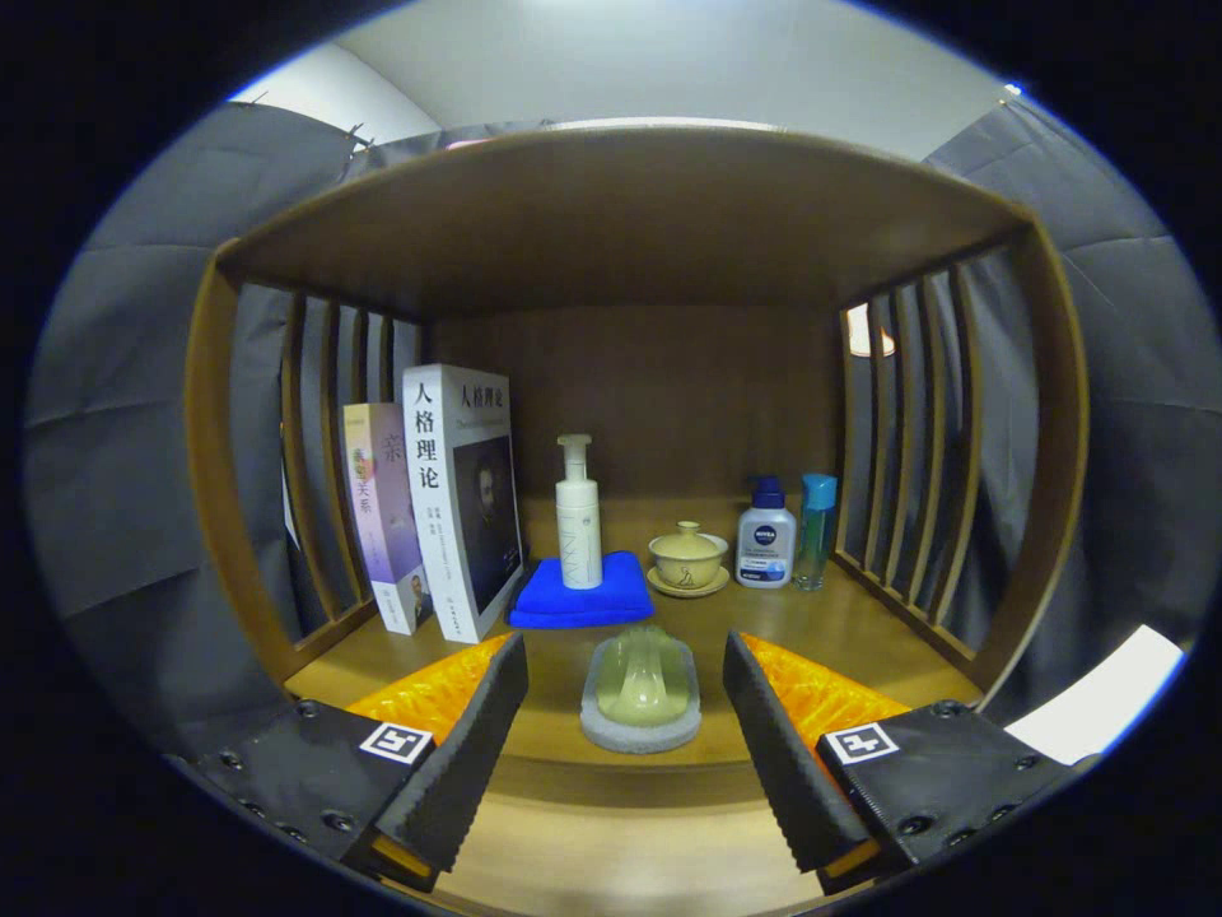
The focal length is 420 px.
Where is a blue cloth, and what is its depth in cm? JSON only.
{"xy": [554, 606], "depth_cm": 35.8}
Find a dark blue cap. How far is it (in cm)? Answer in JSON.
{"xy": [769, 492], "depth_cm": 40.9}
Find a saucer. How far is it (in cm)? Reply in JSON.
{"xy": [712, 587], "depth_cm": 40.5}
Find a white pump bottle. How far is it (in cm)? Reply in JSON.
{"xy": [577, 488], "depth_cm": 40.3}
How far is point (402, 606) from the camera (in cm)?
31.2
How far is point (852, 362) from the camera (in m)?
0.427
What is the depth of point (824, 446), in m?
0.485
